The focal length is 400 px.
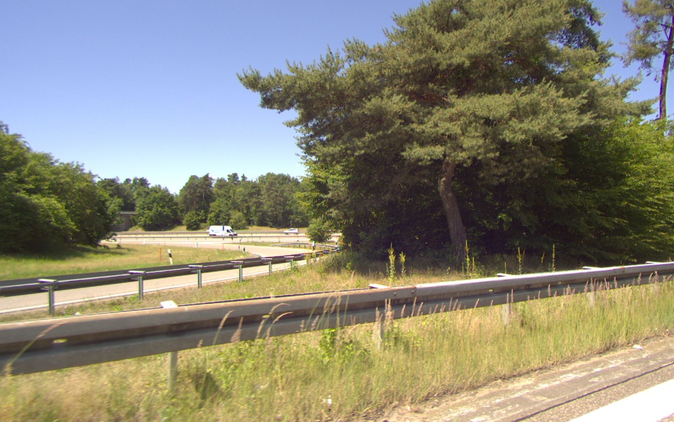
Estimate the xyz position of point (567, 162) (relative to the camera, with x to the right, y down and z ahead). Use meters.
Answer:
(7.81, -1.55, 13.44)

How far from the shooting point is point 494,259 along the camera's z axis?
39.6 feet

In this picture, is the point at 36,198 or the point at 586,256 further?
the point at 36,198

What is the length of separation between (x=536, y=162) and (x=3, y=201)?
123 feet

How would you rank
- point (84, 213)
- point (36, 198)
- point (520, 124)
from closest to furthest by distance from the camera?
point (520, 124) < point (36, 198) < point (84, 213)

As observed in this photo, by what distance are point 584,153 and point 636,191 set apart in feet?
6.35

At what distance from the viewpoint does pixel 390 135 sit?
10136 mm

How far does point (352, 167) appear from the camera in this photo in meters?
13.4

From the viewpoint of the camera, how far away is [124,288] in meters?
11.8

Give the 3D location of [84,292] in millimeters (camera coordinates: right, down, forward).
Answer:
(-7230, 2233, 11684)

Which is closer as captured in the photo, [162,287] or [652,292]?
[652,292]

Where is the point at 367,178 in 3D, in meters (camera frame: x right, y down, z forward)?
(1.00, -1.02, 12.94)

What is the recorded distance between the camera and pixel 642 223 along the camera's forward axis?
1271 cm

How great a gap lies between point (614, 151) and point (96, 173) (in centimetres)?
4467

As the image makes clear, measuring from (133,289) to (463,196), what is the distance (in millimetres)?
11600

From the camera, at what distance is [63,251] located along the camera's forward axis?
3538cm

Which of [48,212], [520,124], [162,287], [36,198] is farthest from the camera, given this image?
[48,212]

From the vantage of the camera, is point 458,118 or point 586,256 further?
point 586,256

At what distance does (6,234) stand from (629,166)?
38.6 m

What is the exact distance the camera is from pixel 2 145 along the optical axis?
33792 mm

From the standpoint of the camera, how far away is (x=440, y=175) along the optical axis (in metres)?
12.3

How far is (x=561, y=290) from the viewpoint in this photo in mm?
5069

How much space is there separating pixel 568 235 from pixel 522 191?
2538mm
